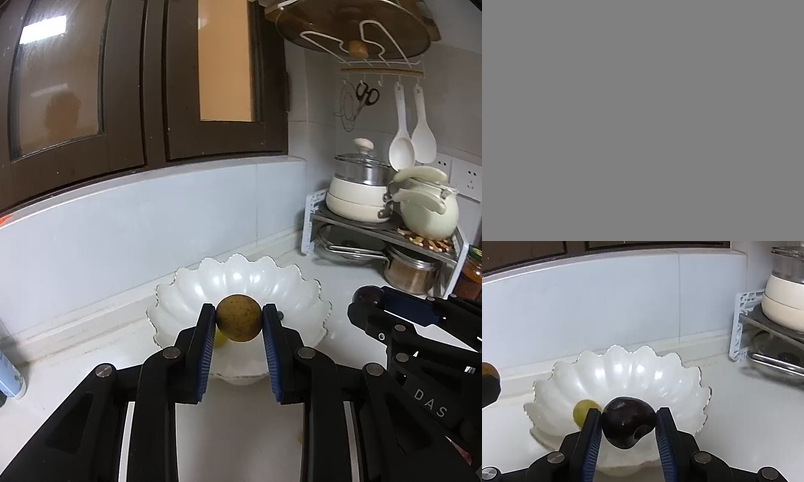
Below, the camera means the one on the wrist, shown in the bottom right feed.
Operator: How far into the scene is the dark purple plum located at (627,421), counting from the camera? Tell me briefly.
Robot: Estimated at 11.1cm.
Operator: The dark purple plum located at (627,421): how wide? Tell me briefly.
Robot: Looks like 2.9cm.
